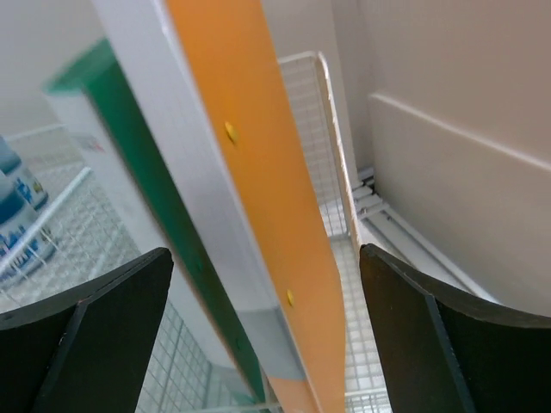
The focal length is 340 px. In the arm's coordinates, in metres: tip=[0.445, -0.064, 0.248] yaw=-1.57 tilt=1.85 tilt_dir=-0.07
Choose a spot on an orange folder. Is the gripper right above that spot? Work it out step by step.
Orange folder: at (250, 155)
Going straight down, the gripper lands at: (265, 253)
Gap right in the image ≈ 0.003 m
Gap up in the image ≈ 0.022 m
Image right, in the arm's axes = (cos(yaw), sin(yaw)) = (cos(-1.57), sin(-1.57)) = (0.001, -1.000)
Image up, in the arm's axes = (-sin(yaw), cos(yaw)) = (1.000, 0.001)
Move = gap right × image right + gap up × image up = 0.003 × (0.001, -1.000) + 0.022 × (1.000, 0.001) = (0.022, -0.003) m
Goal = tip + move = (0.445, -0.064) + (0.022, -0.003) = (0.467, -0.067) m
Distance to move = √(0.022² + (-0.003)²) = 0.022 m
Lined up (within 0.02 m)? 0.022 ≥ 0.02, so no
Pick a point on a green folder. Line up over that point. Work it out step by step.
Green folder: at (129, 145)
Going straight down, the gripper lands at: (265, 253)
Gap right in the image ≈ -0.036 m
Gap up in the image ≈ 0.007 m
Image right, in the arm's axes = (cos(yaw), sin(yaw)) = (cos(-1.57), sin(-1.57)) = (0.001, -1.000)
Image up, in the arm's axes = (-sin(yaw), cos(yaw)) = (1.000, 0.001)
Move = gap right × image right + gap up × image up = -0.036 × (0.001, -1.000) + 0.007 × (1.000, 0.001) = (0.007, 0.036) m
Goal = tip + move = (0.445, -0.064) + (0.007, 0.036) = (0.452, -0.028) m
Distance to move = √(0.007² + 0.036²) = 0.037 m
Lined up already (within 0.02 m)? 0.037 ≥ 0.02, so no
